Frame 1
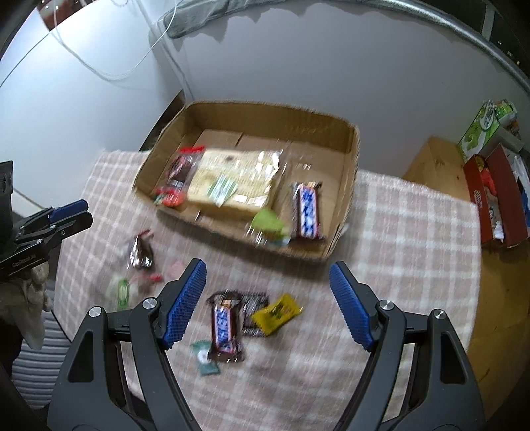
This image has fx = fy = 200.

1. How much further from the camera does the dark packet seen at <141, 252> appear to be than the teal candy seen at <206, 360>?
54 millimeters
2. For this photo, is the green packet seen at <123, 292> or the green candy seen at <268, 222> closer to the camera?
the green candy
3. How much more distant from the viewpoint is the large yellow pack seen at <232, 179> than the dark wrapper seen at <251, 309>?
31 millimeters
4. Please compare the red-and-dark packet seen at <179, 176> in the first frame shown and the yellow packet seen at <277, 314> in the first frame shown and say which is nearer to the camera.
the yellow packet
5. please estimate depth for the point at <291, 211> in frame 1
224 millimeters
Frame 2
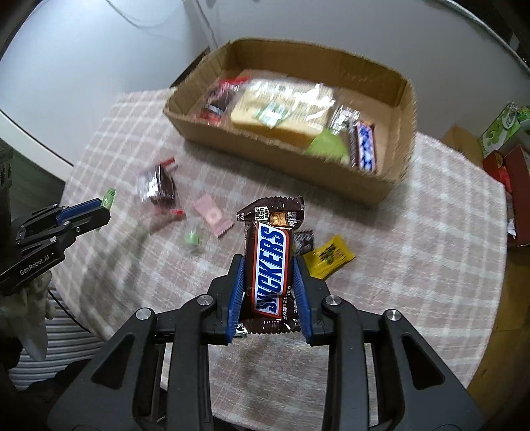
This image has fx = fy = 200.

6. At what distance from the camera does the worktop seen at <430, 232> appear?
169 millimeters
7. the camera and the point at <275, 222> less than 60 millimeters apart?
no
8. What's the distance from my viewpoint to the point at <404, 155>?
141 millimeters
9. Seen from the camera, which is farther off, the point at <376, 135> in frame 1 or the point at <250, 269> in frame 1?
the point at <376, 135> in frame 1
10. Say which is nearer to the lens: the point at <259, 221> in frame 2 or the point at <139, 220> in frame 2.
the point at <259, 221> in frame 2
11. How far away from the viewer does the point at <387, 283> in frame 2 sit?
164 millimeters
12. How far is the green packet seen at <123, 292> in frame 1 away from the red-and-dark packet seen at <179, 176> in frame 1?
201 millimeters
